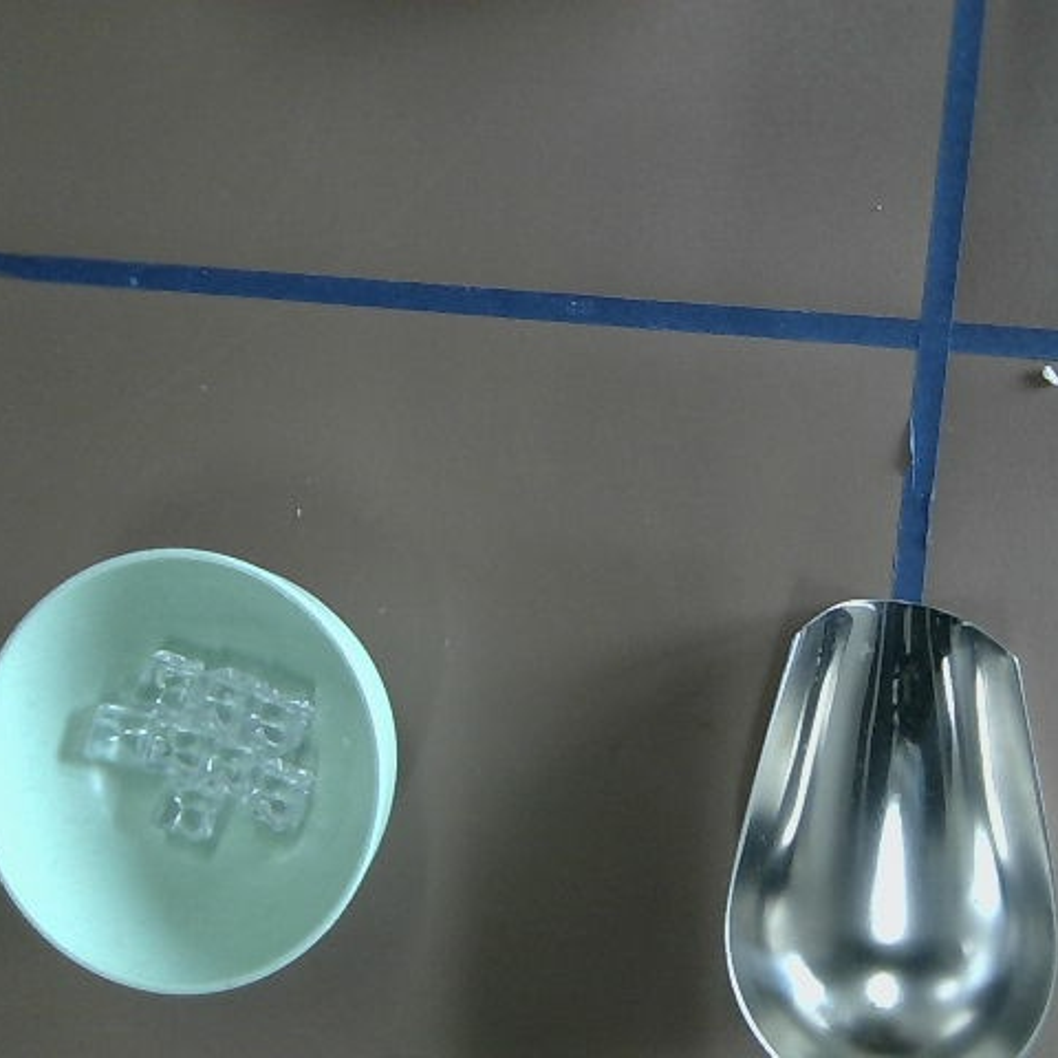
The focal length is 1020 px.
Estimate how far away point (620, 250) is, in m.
0.352
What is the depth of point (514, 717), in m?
0.356
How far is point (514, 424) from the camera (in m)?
0.356
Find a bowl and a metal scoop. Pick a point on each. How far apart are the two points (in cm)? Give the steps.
Bowl: at (150, 913), depth ~ 34.1 cm
Metal scoop: at (889, 913), depth ~ 30.9 cm
Offset across the image ~ 24.1 cm
Depth offset = 34.1 - 30.9 = 3.2 cm
Total distance = sqrt(offset across the image**2 + depth offset**2) = sqrt(24.1**2 + 3.2**2) = 24.3 cm
